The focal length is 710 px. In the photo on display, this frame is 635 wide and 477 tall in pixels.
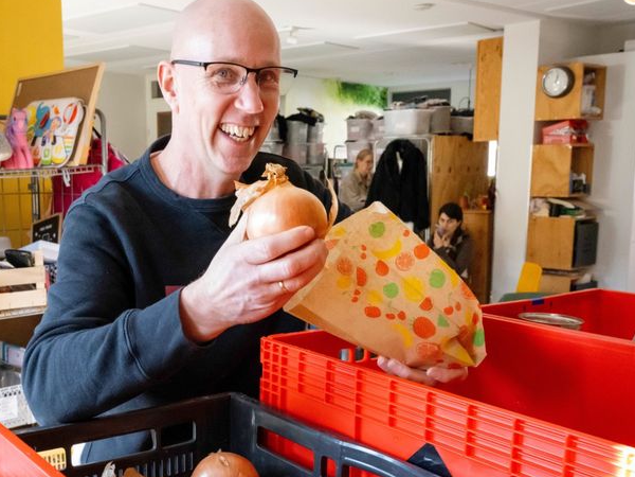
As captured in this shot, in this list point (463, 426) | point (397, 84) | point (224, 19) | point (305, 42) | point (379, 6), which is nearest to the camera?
point (463, 426)

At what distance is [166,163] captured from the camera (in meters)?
1.45

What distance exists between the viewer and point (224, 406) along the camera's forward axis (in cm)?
109

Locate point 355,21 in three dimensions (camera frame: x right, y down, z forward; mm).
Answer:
(324, -1967, 6655)

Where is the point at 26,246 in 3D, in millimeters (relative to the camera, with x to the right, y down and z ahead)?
(-1282, 33, 3005)

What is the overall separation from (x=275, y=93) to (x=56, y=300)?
0.56m

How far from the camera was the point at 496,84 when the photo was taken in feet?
22.6

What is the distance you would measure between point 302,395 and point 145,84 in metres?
10.0

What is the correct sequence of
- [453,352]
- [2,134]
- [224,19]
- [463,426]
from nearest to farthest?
[463,426] < [453,352] < [224,19] < [2,134]

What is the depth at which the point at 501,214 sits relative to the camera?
265 inches

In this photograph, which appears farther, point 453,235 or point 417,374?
point 453,235

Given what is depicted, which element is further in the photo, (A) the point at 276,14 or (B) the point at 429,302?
(A) the point at 276,14

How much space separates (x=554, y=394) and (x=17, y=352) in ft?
7.37

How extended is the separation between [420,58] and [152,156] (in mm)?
8019

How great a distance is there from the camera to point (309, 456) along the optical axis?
3.25ft

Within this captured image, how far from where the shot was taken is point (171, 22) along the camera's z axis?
6370 mm

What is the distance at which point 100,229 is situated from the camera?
4.21 feet

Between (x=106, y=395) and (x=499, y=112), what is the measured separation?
626 cm

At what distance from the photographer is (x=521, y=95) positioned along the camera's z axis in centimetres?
653

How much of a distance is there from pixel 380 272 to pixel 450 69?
32.2 ft

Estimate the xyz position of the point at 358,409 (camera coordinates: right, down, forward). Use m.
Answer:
(0.05, 0.23, 0.94)

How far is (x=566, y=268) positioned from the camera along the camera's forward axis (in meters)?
6.24

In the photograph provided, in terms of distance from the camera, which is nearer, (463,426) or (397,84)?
(463,426)
